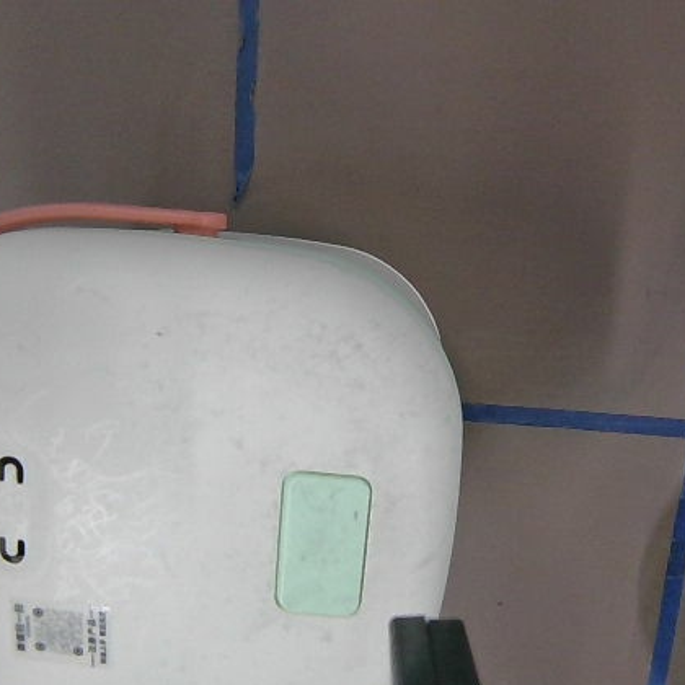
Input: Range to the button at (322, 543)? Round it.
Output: 9 in
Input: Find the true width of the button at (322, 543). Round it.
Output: 1 in
